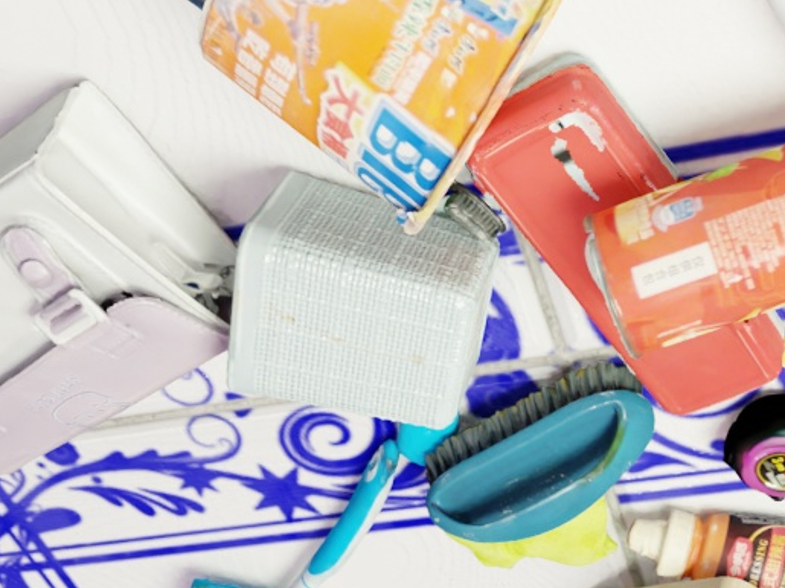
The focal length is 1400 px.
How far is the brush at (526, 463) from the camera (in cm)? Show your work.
Edges: (432, 518), (650, 402)
Real size across the line of sight ≈ 13.6 cm
Apparent size = √((650 - 432)² + (518 - 402)²) = 247 px
Depth = focal length · real size / apparent size = 1400 · 13.6 / 247 = 77.1 cm
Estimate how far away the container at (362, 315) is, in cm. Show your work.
Edges: (233, 276), (486, 322)
Real size across the line of sight ≈ 12.6 cm
Apparent size = √((486 - 233)² + (322 - 276)²) = 257 px
Depth = focal length · real size / apparent size = 1400 · 12.6 / 257 = 68.6 cm
